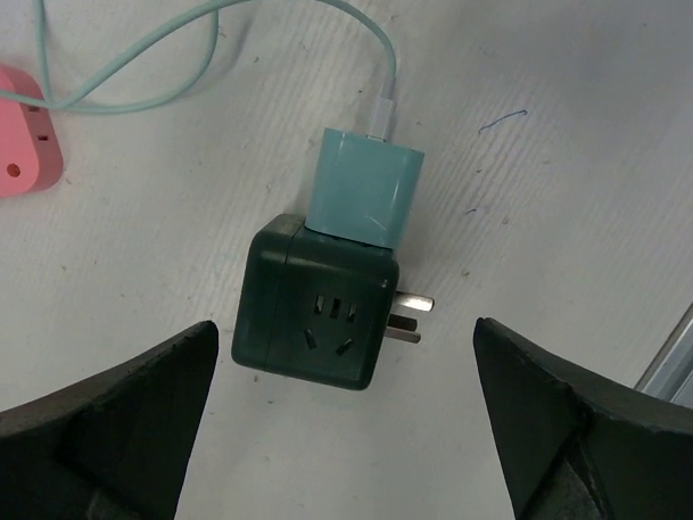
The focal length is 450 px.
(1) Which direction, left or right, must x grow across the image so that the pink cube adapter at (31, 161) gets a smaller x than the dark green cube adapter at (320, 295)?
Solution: Right
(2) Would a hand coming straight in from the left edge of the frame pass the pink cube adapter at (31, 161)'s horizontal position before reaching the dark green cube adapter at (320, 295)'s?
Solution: Yes
